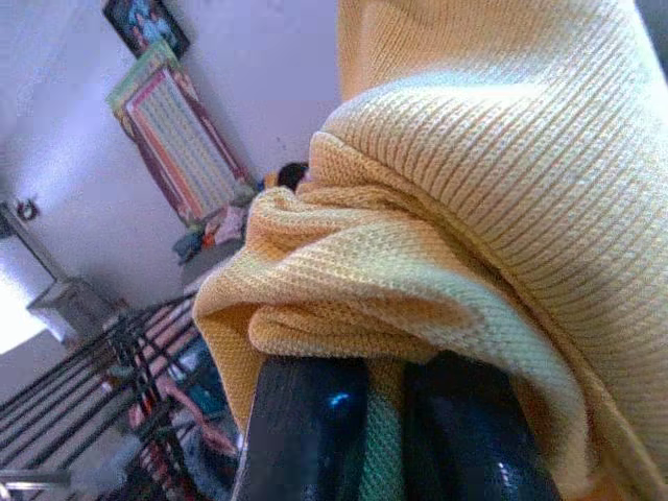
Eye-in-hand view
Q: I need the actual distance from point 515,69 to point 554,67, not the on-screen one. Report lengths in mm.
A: 6 millimeters
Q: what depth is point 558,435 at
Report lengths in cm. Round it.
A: 7 centimeters
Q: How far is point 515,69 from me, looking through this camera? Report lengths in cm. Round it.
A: 7 centimeters
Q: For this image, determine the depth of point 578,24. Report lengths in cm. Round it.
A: 6 centimeters
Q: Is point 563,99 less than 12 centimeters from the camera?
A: Yes
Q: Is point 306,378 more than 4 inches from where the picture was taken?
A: No
